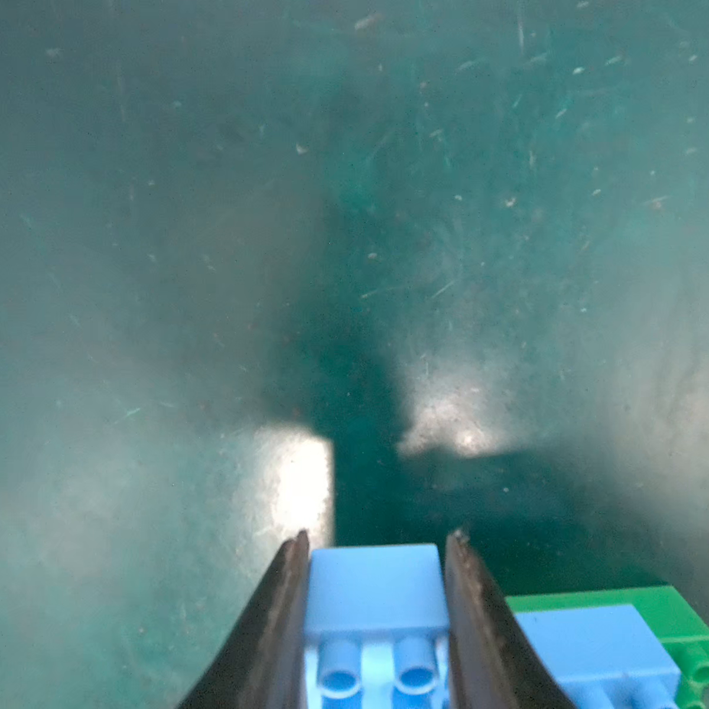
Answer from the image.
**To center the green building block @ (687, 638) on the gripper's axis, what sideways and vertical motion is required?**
9.3 centimetres right; 4.1 centimetres down.

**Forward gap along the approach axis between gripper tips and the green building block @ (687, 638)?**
0.7 centimetres.

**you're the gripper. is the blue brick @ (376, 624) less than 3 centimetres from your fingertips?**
Yes.

